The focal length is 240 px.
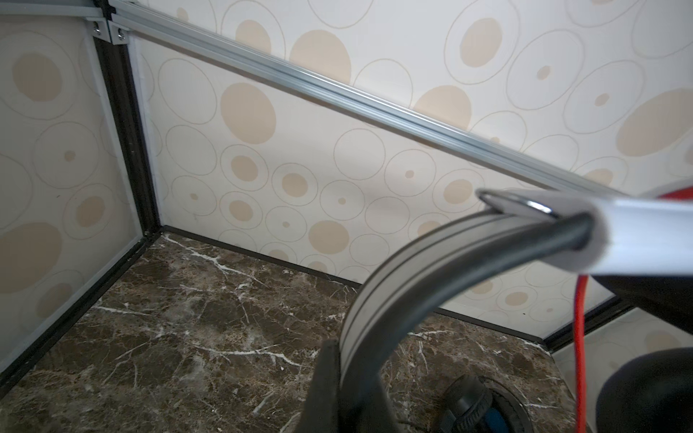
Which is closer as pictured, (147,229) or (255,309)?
(255,309)

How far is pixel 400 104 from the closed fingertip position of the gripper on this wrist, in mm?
416

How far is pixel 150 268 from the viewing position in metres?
0.517

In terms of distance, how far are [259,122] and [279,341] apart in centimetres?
40.9

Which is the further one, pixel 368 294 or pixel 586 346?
pixel 586 346

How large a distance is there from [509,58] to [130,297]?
2.518 ft

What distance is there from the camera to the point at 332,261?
666 millimetres

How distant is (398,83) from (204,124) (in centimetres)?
37.3

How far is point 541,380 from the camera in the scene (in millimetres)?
629

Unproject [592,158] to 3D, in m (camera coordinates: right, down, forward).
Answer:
(0.459, -0.099, 0.448)

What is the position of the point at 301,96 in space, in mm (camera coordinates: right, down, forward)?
(-75, -199, 434)

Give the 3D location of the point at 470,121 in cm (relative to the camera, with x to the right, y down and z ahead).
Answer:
(22.6, -15.7, 43.1)

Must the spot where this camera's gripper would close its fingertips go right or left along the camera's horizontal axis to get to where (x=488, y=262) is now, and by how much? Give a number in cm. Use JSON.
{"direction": "right", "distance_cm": 3.3}

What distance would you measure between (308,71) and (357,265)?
0.452 metres

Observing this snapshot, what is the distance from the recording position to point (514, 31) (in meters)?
0.354

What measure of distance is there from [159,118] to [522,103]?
664 mm

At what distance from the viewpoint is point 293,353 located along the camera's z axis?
488 millimetres

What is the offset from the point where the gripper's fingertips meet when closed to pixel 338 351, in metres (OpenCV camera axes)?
(-0.001, -0.006, -0.008)

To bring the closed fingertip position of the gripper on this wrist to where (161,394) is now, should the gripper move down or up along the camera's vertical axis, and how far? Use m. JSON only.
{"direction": "down", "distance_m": 0.213}

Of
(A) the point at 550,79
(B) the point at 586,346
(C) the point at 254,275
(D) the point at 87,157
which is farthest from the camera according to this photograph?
(B) the point at 586,346

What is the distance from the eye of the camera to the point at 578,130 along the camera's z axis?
42.1cm

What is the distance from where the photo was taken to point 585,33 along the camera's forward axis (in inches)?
13.70

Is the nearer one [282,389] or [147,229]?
[282,389]

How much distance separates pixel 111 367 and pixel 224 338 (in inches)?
6.40

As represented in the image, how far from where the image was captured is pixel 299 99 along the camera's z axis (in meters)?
0.437

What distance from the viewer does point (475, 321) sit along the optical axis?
27.90 inches

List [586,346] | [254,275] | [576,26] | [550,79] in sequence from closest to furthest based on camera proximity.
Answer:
[576,26] < [550,79] < [254,275] < [586,346]
